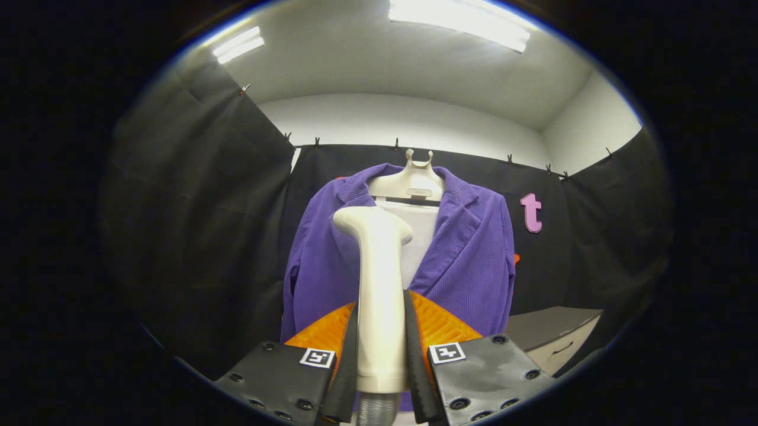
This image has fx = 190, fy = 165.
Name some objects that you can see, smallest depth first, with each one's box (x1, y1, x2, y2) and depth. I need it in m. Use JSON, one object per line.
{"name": "purple corduroy jacket", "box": [281, 163, 515, 343], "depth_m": 0.306}
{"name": "white shirt", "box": [376, 197, 439, 289], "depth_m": 0.348}
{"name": "white clothes hanger", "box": [367, 149, 445, 202], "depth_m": 0.399}
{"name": "black curtain", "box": [280, 144, 571, 315], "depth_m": 0.867}

